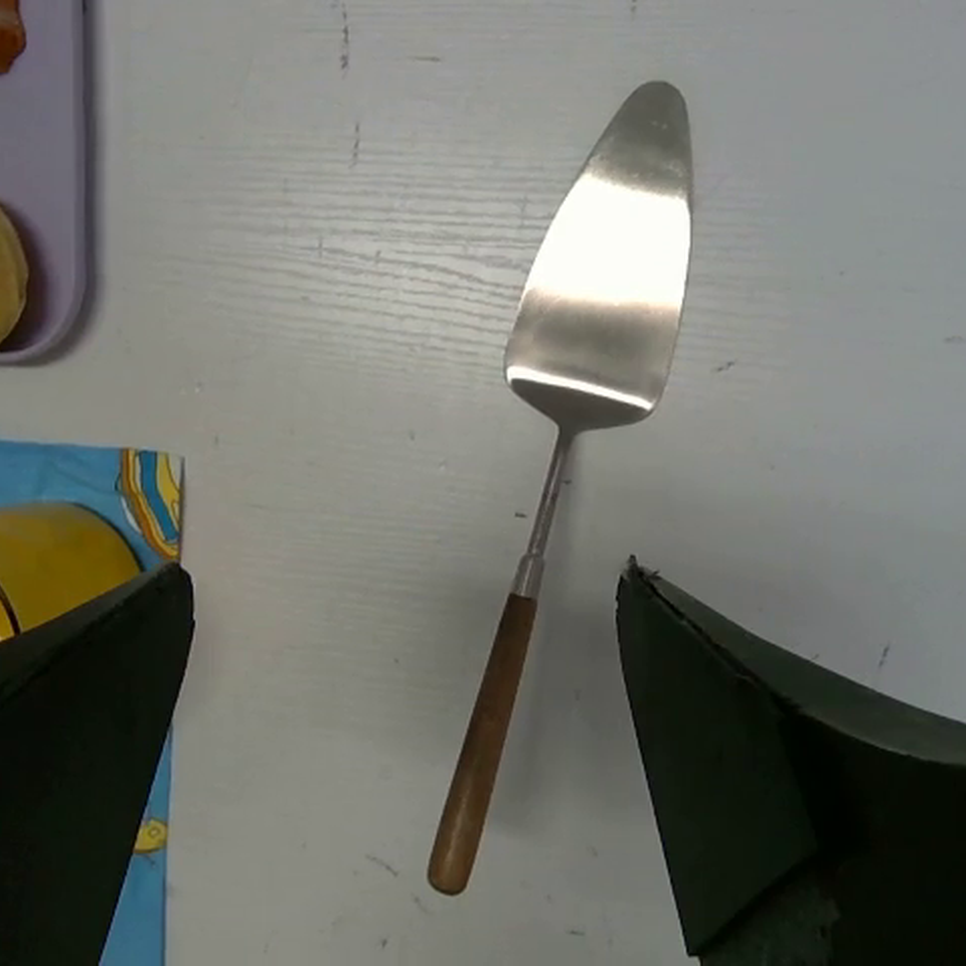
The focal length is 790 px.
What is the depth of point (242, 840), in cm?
34.4
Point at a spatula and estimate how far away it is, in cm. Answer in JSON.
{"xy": [590, 343], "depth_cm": 28.9}
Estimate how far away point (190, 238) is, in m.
0.313
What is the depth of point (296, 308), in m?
0.309
